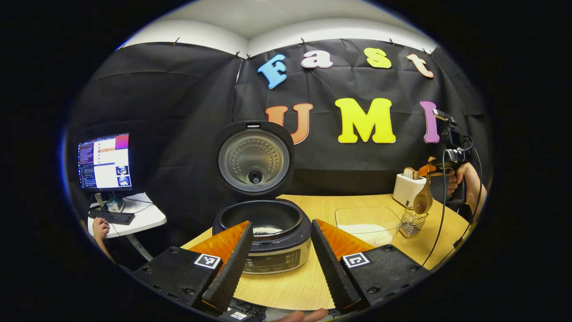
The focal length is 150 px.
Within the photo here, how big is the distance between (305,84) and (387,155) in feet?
2.268

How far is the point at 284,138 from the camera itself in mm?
360

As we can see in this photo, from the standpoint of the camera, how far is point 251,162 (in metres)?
0.380

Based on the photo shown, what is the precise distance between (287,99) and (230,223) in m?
0.851

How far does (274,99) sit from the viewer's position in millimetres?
889

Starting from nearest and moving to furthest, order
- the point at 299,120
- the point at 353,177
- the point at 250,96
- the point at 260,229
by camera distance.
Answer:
the point at 260,229 < the point at 353,177 < the point at 299,120 < the point at 250,96

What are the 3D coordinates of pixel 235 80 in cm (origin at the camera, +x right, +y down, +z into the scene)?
(-40.8, -74.8, 94.0)

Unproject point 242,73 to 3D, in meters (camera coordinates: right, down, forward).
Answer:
(-0.360, -0.830, 0.937)

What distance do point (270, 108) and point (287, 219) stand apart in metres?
0.809

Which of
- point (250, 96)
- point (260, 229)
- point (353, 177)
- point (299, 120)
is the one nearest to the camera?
point (260, 229)

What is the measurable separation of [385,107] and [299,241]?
0.807 metres

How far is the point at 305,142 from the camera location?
32.33 inches

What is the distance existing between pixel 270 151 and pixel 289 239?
252 mm

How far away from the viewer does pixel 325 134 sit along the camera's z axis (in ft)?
2.540

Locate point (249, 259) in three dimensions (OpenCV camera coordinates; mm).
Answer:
(-62, 191, 183)

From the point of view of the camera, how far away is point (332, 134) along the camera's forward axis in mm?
758

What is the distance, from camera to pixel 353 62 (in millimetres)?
619

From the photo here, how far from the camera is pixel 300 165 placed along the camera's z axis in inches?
32.87

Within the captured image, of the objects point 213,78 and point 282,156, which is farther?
point 213,78

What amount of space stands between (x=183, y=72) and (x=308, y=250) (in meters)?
1.196

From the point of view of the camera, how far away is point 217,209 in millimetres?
883

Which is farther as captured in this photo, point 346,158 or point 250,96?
point 250,96

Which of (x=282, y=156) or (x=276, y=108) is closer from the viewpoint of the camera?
(x=282, y=156)
